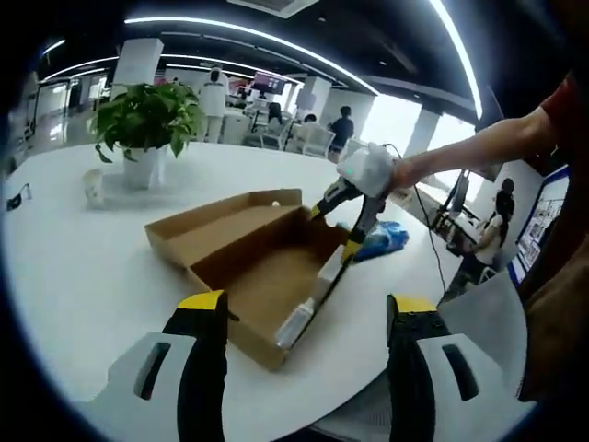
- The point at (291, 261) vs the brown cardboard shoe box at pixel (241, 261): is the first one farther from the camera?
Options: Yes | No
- Yes
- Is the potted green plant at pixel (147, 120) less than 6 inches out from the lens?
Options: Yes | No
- No
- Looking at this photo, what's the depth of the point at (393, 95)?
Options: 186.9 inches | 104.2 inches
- 186.9 inches
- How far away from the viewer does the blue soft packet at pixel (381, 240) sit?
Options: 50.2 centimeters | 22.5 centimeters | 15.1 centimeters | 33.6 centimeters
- 50.2 centimeters
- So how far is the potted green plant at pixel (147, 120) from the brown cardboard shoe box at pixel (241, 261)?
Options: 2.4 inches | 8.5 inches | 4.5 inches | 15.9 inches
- 15.9 inches
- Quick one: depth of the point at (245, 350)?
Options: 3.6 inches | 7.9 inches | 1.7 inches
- 7.9 inches
